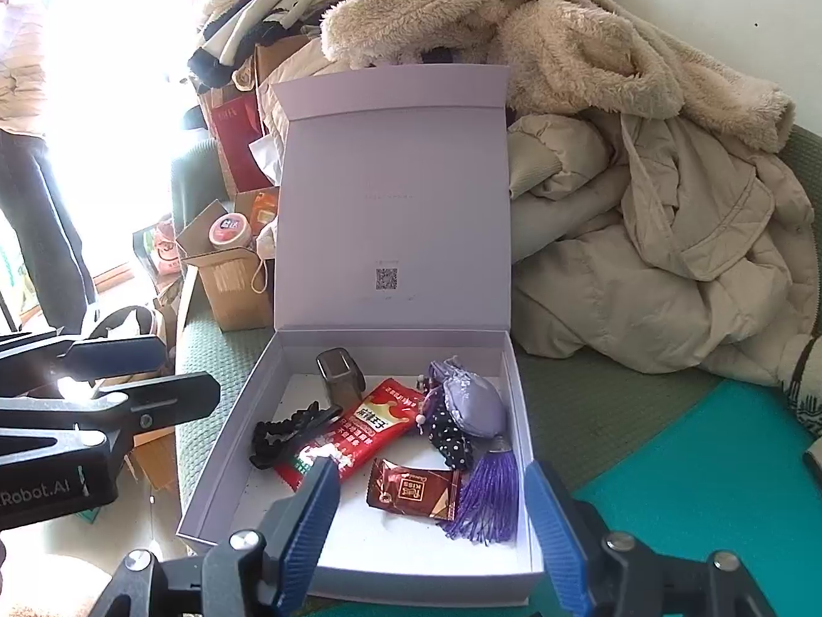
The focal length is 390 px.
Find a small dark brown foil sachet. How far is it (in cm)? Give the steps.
Location: (400, 490)
Edge pixels: (369, 483), (457, 497)
Apparent size = √((457 − 369)² + (497 − 483)²) = 89 px
Actual size ≈ 6.6 cm
Distance = focal length × actual size ÷ apparent size = 390 × 6.6 ÷ 89 = 28.9 cm
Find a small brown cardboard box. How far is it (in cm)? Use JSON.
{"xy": [226, 272], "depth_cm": 39.2}
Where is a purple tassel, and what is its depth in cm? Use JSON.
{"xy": [490, 493], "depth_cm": 26.2}
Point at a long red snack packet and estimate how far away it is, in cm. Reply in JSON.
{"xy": [390, 411], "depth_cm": 32.4}
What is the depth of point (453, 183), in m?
0.33
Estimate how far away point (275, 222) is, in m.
0.36
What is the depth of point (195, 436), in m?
0.33
